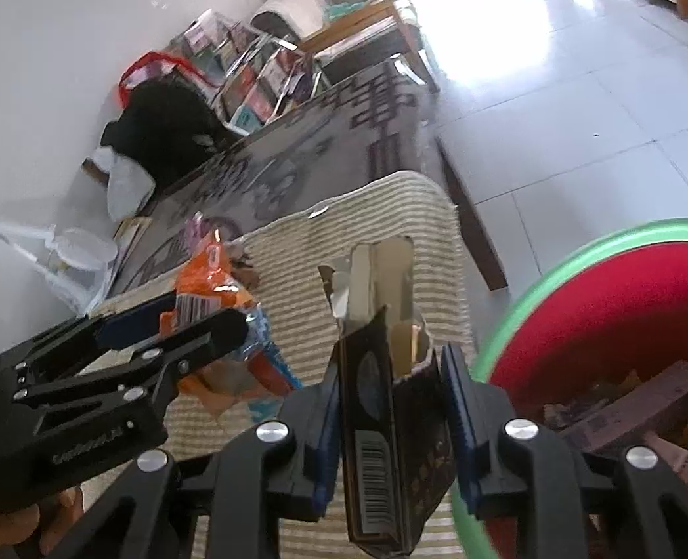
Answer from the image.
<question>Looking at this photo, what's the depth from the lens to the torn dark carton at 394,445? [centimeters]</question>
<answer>9.5</answer>
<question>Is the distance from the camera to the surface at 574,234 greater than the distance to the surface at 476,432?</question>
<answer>Yes</answer>
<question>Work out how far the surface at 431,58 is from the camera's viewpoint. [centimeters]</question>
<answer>230.0</answer>
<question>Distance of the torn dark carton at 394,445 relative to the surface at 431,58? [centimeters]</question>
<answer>270.6</answer>
